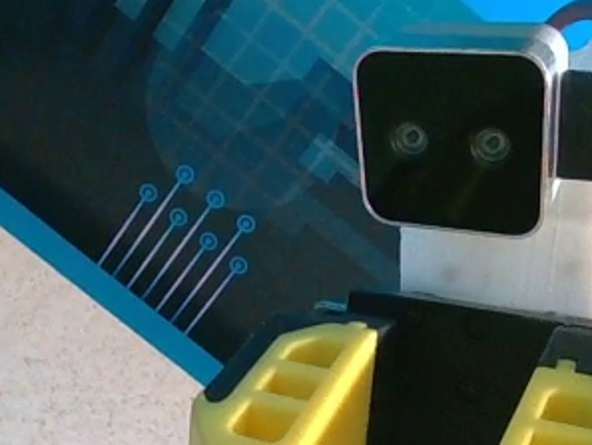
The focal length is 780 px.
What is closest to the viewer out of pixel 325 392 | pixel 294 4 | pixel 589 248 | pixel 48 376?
pixel 325 392

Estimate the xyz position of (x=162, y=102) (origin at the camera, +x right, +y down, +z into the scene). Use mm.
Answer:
(-121, -109, 728)

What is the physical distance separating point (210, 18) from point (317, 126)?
13.2 cm

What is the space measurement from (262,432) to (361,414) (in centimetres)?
2.7

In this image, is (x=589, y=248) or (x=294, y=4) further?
(x=294, y=4)

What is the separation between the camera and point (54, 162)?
0.774m

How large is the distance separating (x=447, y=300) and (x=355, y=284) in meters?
0.550

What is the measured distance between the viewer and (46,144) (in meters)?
0.771

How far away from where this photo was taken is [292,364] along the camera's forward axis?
6.09 inches

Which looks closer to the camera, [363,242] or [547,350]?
[547,350]

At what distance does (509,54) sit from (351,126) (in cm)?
53.6

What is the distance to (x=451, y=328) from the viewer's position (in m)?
0.176

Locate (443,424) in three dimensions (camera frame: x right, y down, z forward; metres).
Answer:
(0.035, 0.047, 0.179)

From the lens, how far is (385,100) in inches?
6.81

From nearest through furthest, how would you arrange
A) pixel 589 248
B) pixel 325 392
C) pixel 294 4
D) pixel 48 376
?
pixel 325 392 < pixel 589 248 < pixel 48 376 < pixel 294 4

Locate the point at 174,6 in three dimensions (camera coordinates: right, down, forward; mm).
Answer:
(-106, -189, 700)

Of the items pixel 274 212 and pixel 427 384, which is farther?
pixel 274 212

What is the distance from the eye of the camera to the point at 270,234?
737 millimetres

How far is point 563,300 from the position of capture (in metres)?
0.177

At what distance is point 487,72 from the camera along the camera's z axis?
0.159 metres

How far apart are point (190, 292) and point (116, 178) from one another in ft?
0.429

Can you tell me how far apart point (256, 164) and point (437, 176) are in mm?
553

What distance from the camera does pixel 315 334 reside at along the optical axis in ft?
0.541
